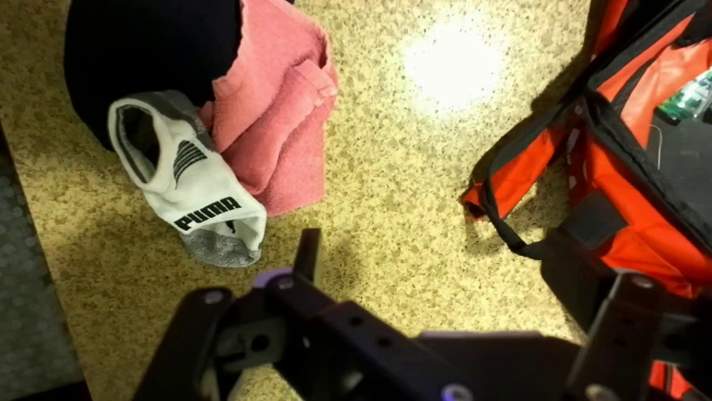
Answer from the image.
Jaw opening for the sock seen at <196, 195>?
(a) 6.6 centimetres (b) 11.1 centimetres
(a) 6.6 centimetres
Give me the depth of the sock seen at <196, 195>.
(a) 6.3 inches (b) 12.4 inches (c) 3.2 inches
(b) 12.4 inches
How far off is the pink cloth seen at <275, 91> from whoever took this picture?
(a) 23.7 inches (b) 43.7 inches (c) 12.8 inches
(c) 12.8 inches
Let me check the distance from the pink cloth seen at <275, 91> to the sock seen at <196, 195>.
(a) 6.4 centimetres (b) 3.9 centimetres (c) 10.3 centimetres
(c) 10.3 centimetres
